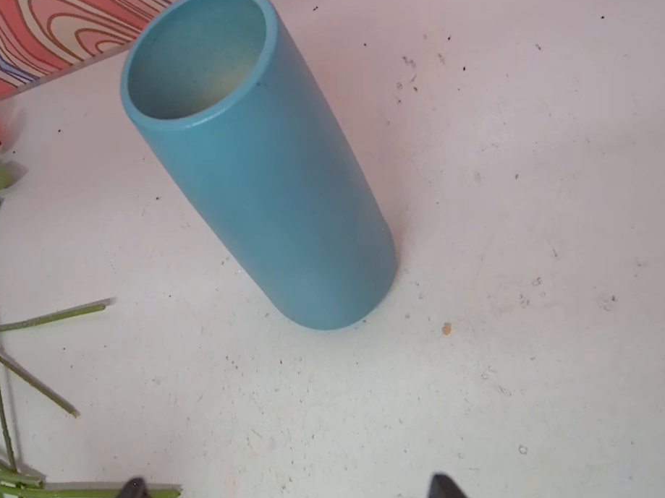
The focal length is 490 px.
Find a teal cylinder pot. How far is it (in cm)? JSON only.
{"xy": [227, 108], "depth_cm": 17.9}
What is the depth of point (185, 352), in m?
0.40
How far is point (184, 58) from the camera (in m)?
0.22
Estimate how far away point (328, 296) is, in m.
0.31
